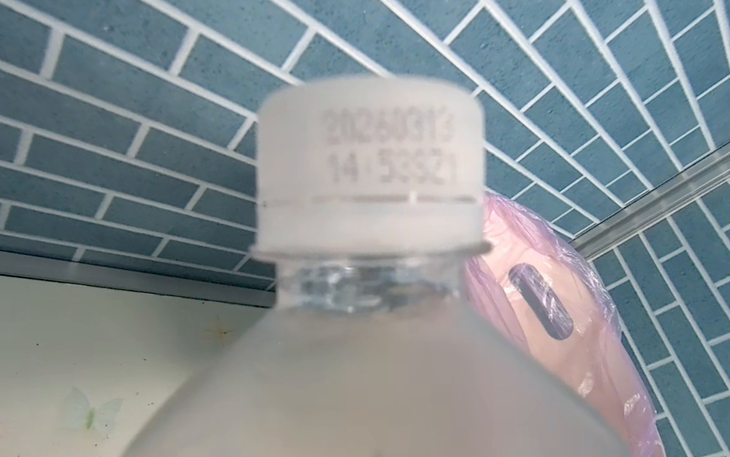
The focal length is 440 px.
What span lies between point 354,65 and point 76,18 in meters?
0.173

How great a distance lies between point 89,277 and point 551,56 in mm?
455

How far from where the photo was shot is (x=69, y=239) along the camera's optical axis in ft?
1.334

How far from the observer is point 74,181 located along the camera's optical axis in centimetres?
35.8

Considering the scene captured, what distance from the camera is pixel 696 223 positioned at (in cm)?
61.5

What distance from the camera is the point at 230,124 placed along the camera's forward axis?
0.355 metres

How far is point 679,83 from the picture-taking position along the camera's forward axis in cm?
46.4

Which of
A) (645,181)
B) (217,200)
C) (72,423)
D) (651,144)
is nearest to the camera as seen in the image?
(72,423)

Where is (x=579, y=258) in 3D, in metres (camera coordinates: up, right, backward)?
(-0.029, 0.199, -0.406)

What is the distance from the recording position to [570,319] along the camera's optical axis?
414mm

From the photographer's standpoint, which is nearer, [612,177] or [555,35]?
[555,35]

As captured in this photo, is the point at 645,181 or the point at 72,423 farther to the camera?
the point at 645,181

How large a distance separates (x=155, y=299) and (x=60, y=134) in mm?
182

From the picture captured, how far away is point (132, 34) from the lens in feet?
0.932

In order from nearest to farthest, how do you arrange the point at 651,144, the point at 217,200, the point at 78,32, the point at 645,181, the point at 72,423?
the point at 78,32 < the point at 72,423 < the point at 217,200 < the point at 651,144 < the point at 645,181

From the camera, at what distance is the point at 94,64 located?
292 mm

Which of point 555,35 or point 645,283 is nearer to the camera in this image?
point 555,35

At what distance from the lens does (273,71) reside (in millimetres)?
330

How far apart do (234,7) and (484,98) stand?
0.223m

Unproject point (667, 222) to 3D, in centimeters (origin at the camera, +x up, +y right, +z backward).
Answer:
(0.5, 44.2, -64.0)

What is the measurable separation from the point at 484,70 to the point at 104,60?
27.7 centimetres

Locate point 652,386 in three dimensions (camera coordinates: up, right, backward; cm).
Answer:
(-21.4, 41.4, -60.7)

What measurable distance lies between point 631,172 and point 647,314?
0.202 meters
